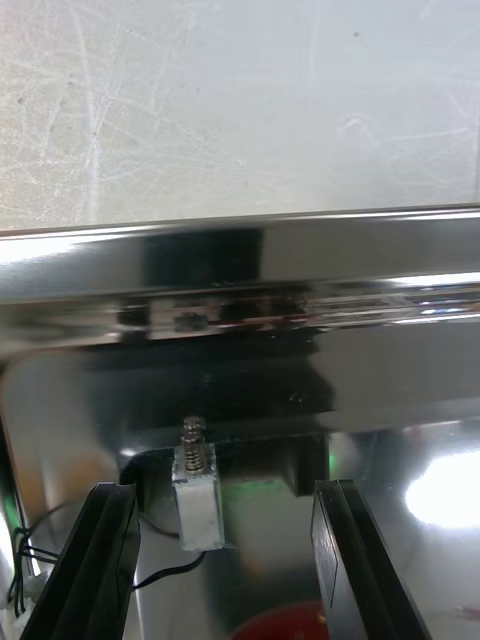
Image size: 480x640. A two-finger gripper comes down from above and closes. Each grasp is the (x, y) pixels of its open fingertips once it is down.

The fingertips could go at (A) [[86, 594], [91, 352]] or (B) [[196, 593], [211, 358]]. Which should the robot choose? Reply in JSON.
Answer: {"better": "B", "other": "misses"}

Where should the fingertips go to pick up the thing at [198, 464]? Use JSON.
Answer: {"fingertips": [[135, 490], [261, 478]]}

